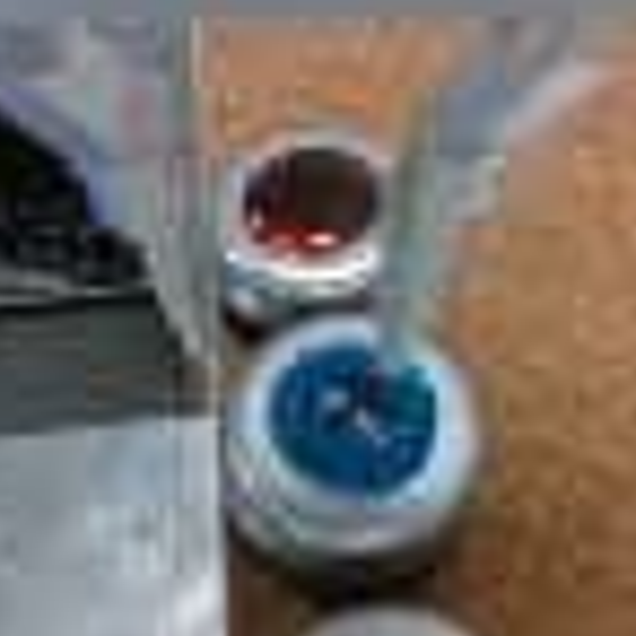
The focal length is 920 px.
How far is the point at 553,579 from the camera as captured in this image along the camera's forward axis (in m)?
0.245

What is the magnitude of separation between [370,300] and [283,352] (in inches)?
1.57

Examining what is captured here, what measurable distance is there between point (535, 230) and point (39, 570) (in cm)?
53.3

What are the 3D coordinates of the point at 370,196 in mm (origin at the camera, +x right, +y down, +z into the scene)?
(15, -36, 271)

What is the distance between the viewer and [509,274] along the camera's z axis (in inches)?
11.97

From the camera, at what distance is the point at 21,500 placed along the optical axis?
2.424 feet

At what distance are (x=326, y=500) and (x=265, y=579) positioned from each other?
0.041 metres

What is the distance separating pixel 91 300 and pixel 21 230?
0.197 m

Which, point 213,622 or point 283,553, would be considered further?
point 213,622

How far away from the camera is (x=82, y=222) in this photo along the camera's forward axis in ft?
6.105

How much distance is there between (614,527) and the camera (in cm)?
25.3

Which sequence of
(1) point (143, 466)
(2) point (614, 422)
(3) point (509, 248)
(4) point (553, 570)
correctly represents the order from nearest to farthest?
(4) point (553, 570), (2) point (614, 422), (3) point (509, 248), (1) point (143, 466)

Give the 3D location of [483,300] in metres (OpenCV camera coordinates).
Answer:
(0.054, -0.006, 0.298)

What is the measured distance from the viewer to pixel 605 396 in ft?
0.907

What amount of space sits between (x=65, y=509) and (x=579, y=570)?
1.846 ft

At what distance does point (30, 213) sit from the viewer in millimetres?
1873

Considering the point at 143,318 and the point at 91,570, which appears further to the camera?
the point at 143,318

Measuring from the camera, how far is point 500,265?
1.005 ft

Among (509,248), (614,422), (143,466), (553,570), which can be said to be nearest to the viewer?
(553,570)

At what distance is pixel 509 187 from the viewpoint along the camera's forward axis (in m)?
0.327

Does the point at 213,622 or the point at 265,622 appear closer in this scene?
the point at 265,622

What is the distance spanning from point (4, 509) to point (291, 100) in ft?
1.664

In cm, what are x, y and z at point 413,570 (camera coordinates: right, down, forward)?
(2.4, 6.5, 23.5)
